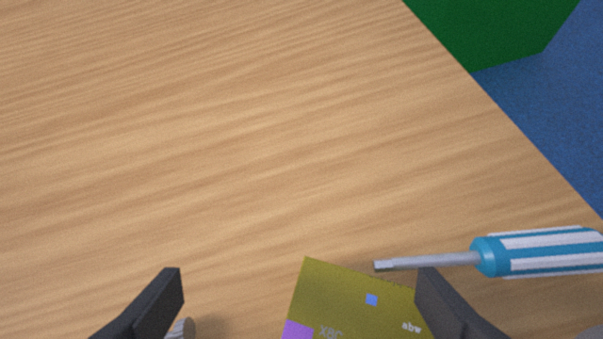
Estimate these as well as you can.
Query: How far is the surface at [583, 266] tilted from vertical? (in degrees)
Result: 23 degrees
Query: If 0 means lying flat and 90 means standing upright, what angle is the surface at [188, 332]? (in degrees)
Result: 90 degrees
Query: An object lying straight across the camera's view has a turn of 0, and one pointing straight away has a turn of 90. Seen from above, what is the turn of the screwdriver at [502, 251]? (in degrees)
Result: 3 degrees
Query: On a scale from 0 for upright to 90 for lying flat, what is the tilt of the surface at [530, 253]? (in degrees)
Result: 82 degrees
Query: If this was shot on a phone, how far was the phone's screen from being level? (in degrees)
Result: 31 degrees
